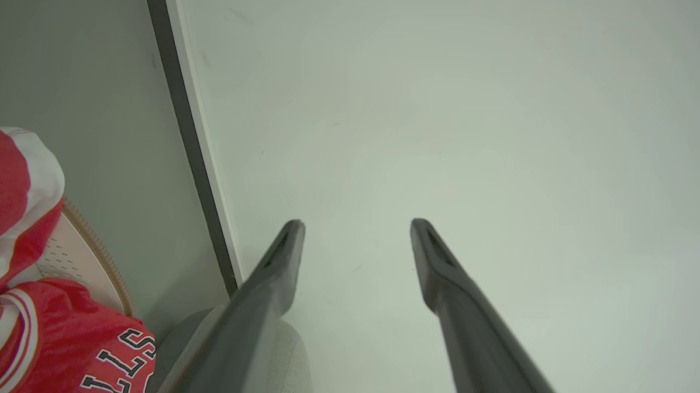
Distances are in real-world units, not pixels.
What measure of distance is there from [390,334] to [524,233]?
1.796 ft

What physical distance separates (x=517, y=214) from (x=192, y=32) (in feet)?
2.729

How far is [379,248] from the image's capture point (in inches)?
31.14

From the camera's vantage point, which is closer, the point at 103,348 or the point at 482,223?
the point at 103,348

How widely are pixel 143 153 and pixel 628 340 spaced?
57.10 inches

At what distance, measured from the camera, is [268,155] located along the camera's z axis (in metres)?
0.694

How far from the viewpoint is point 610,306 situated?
78.4cm

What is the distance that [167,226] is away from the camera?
2.181 feet

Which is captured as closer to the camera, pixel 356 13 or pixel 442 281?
pixel 442 281

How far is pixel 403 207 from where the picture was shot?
2.368 feet

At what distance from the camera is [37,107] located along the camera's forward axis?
0.385 metres

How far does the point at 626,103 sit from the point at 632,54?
0.092 meters

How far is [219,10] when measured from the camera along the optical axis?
0.553 meters

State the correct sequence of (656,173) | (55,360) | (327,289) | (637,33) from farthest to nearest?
(327,289) → (656,173) → (637,33) → (55,360)

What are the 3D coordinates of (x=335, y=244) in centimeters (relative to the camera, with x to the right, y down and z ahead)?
(-4.0, 13.7, 80.2)

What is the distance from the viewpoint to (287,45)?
57.1 cm

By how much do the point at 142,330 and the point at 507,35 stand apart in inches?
30.23

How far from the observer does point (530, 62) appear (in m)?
0.538

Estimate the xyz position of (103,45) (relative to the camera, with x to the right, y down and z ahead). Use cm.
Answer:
(-42.5, -26.2, 47.8)

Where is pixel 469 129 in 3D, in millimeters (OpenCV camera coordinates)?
(256, -144, 612)

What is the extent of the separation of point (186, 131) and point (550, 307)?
43.62 inches

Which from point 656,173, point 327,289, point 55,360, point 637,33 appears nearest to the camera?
point 55,360

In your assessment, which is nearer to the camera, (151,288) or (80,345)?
(80,345)
